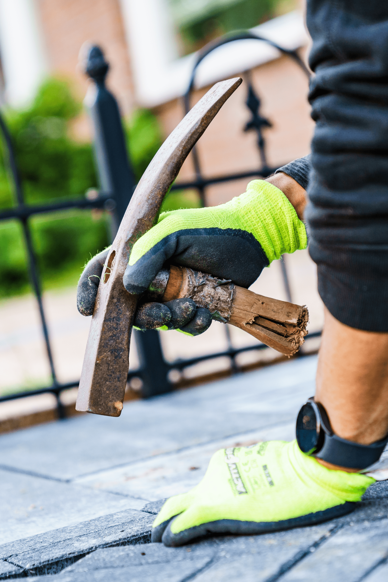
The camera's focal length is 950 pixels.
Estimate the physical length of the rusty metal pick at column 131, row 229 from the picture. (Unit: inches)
11.0 inches
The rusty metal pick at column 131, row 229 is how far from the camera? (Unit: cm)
75.3 centimeters
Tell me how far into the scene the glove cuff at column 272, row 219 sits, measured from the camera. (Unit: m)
0.792 meters
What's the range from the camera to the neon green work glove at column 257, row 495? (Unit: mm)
709 millimeters
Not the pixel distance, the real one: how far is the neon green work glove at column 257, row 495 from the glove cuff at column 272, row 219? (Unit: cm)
22.9 centimeters
